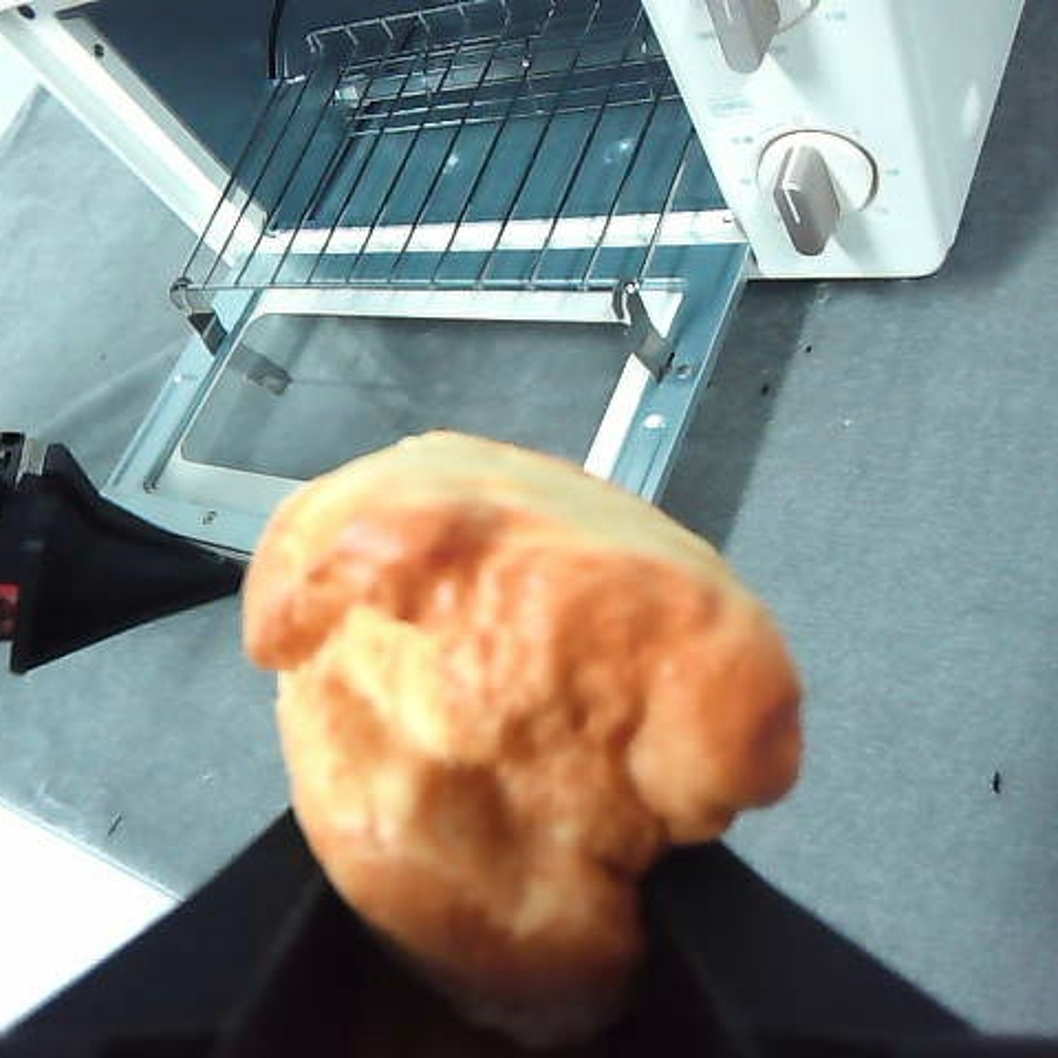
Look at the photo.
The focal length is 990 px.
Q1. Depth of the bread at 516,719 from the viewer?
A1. Somewhere near 77 millimetres.

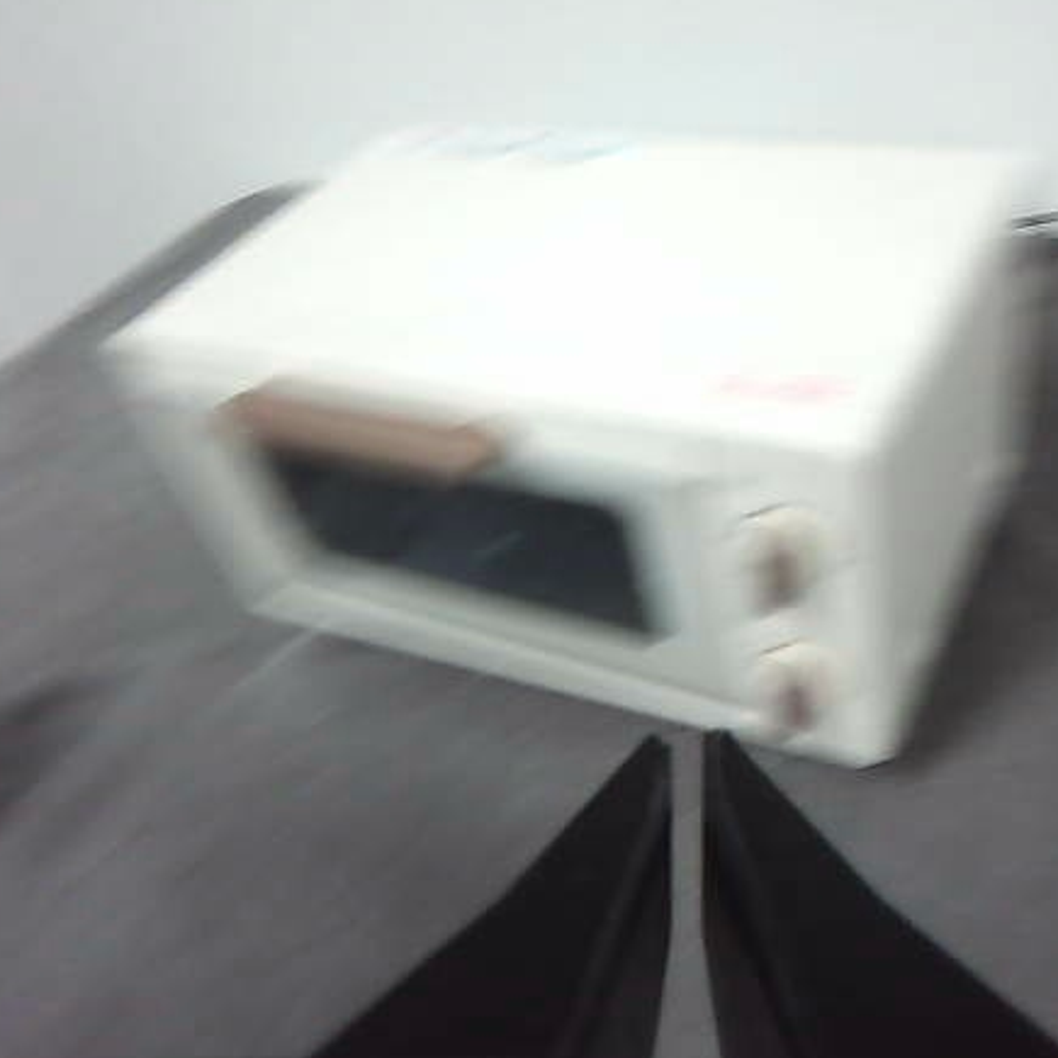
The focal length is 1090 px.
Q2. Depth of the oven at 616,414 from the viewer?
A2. Somewhere near 400 millimetres.

